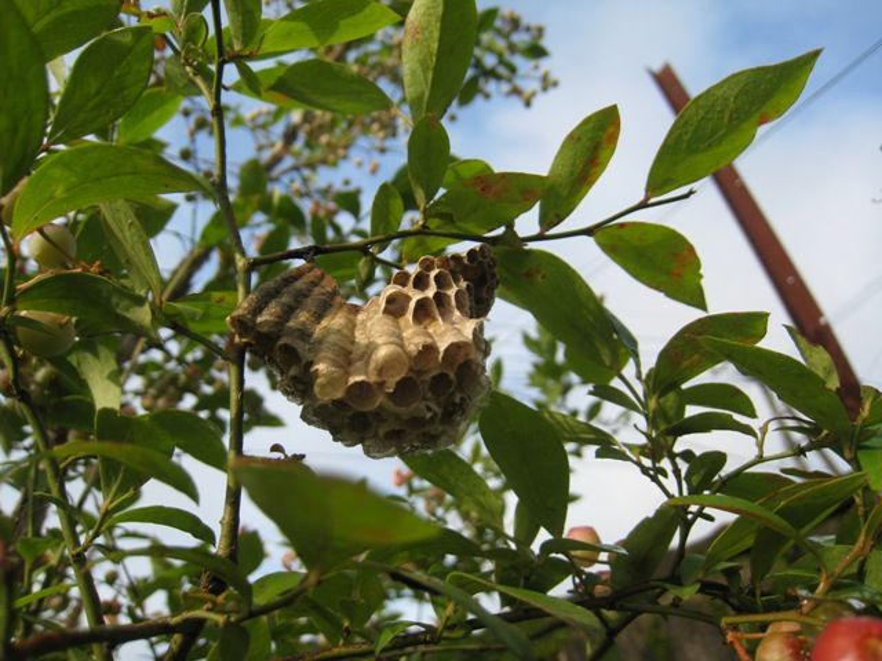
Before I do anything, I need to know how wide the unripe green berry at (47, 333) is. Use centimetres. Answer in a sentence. The true width of the unripe green berry at (47, 333) is 1.5 centimetres.
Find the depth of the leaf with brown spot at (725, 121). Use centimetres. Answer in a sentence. From where the picture was taken, the leaf with brown spot at (725, 121) is about 31.5 centimetres away.
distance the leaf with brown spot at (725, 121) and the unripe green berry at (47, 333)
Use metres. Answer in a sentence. The distance of the leaf with brown spot at (725, 121) from the unripe green berry at (47, 333) is about 0.164 metres.
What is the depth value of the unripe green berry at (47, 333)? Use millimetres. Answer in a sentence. The estimated depth of the unripe green berry at (47, 333) from the camera is 314 millimetres.
